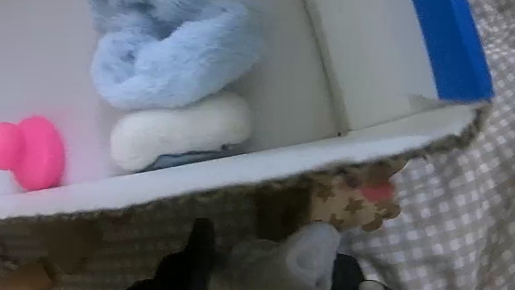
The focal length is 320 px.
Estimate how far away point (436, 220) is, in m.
0.10
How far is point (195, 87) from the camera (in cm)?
11.7
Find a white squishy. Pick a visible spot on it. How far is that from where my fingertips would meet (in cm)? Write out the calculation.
Where the fingertips would meet: at (263, 237), depth ≈ 12.9 cm
White squishy: at (180, 127), depth ≈ 12.1 cm
Ahead = object depth − fingertip depth = 12.1 − 12.9 = -0.8 cm
Right of the fingertips ≈ -3.2 cm
Down from the fingertips ≈ -4.5 cm
Straight-line distance = √(ahead² + right² + down²) = √((-0.8)² + (-3.2)² + (-4.5)²) = 5.6 cm
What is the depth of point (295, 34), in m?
0.15
